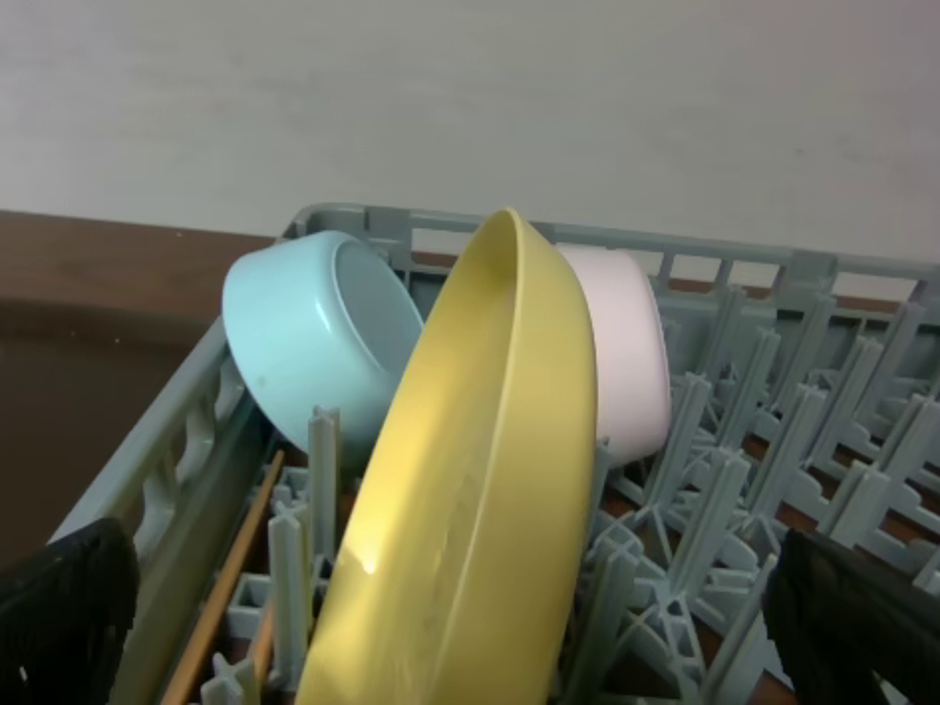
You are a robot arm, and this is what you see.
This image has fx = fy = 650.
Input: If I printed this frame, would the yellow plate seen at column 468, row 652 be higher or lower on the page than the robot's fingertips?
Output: Lower
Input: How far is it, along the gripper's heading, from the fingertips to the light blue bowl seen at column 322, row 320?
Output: Roughly 18.2 centimeters
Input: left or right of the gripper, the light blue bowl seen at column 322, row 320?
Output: Left
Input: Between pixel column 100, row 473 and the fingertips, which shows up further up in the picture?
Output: Pixel column 100, row 473
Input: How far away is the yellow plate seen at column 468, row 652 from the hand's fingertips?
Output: Roughly 1.3 centimeters
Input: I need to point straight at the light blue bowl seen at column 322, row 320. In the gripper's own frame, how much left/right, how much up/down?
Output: Left: 5.4 centimeters, down: 3.4 centimeters
